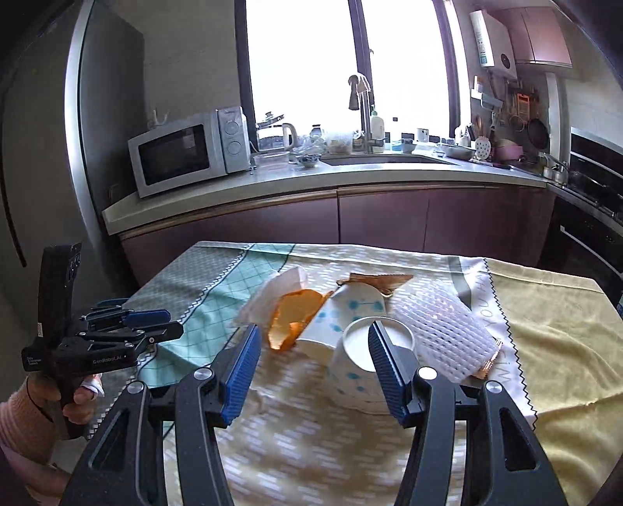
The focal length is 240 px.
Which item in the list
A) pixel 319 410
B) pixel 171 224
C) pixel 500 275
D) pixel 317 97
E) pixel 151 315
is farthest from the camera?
pixel 317 97

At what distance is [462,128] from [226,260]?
172.1 cm

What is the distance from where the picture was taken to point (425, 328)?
0.22m

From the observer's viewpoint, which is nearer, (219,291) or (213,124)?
(219,291)

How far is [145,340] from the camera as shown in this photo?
16.9 centimetres

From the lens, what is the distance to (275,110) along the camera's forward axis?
106.0 centimetres

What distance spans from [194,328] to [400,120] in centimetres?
138.0

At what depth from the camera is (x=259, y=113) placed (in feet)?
3.46

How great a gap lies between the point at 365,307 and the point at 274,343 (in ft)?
0.31

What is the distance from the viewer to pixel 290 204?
66.5 cm

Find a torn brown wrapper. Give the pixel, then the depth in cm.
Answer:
(380, 281), 23.9 cm

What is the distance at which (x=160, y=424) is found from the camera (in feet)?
0.18

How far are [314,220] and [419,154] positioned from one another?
2.806 ft

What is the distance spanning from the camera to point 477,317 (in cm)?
24.9

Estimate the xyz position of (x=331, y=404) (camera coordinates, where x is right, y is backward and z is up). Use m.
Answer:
(0.017, -0.189, -0.121)

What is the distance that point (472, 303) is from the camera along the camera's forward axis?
271 millimetres

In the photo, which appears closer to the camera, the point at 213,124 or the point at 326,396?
the point at 326,396

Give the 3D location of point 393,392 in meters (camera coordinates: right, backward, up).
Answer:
(0.029, -0.076, -0.045)
